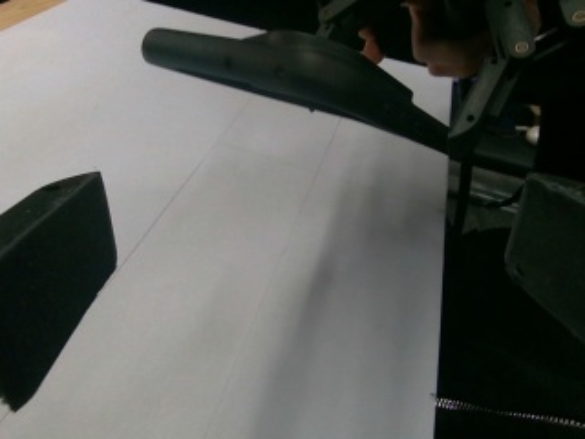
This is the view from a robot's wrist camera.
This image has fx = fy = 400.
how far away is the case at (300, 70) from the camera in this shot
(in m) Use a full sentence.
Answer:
The case at (300, 70) lies at roughly 0.096 m from the camera.
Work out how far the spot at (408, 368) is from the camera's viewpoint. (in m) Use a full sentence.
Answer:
The camera is separated from the spot at (408, 368) by 0.227 m.
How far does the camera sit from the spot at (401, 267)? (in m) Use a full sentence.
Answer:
The range from the camera to the spot at (401, 267) is 0.277 m.
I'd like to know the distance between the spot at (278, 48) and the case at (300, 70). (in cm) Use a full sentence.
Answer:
The distance from the spot at (278, 48) to the case at (300, 70) is 0.8 cm.
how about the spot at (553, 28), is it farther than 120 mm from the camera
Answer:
Yes.
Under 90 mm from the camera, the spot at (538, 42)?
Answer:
No.
